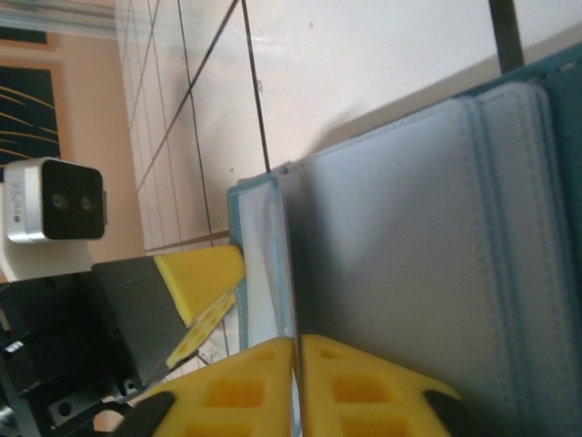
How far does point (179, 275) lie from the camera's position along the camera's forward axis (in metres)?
0.158

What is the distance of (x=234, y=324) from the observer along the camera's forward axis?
21.2cm

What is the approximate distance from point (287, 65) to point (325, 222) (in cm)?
5.8

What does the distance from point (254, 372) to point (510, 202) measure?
0.185 feet

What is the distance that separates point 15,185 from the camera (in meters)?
0.184

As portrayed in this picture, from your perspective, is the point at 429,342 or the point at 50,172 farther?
the point at 50,172

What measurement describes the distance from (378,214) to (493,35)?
42mm

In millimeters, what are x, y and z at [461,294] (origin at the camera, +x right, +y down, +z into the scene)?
(33, 14, 70)

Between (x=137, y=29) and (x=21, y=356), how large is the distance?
1.276ft

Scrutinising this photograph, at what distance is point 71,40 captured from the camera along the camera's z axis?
63.1 centimetres

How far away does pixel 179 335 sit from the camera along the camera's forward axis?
15.5cm

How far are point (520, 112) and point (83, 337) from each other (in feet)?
0.572

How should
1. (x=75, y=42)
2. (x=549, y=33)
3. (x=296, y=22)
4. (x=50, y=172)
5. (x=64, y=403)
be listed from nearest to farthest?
1. (x=549, y=33)
2. (x=296, y=22)
3. (x=64, y=403)
4. (x=50, y=172)
5. (x=75, y=42)

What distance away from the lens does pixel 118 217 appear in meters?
0.625

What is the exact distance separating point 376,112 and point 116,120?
66.6 centimetres

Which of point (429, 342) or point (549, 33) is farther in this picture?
point (429, 342)

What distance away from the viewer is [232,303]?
189 mm

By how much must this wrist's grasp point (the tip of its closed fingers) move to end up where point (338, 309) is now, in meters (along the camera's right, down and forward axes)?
(0.012, -0.009, 0.014)

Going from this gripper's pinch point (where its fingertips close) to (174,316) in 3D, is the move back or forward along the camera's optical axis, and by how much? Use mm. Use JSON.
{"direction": "forward", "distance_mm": 62}

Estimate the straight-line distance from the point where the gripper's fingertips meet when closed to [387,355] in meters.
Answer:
0.023

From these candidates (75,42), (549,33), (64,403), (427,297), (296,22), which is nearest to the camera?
(549,33)

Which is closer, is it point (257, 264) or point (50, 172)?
point (257, 264)

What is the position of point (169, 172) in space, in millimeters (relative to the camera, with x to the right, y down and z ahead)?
(-113, -46, 335)

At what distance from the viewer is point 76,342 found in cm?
15.2

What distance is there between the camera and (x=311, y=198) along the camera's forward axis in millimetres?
114

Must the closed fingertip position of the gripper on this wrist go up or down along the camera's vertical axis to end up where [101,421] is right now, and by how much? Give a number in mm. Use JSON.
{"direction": "down", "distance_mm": 56}

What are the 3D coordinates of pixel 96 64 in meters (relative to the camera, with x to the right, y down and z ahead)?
(-0.351, -0.286, 0.644)
